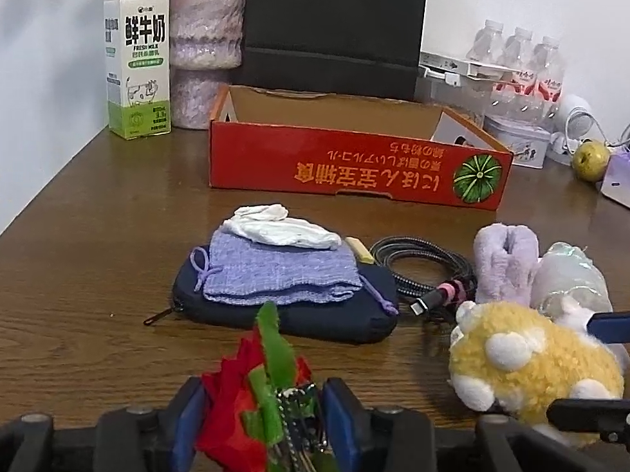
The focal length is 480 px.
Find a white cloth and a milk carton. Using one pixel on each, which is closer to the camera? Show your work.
White cloth: pixel (261, 224), depth ≈ 33.7 cm
Milk carton: pixel (136, 3), depth ≈ 54.4 cm
Comparison: 33.7 < 54.4
Closer to the camera: white cloth
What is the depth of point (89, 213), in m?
0.428
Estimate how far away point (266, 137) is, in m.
0.458
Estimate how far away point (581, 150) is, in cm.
66.2
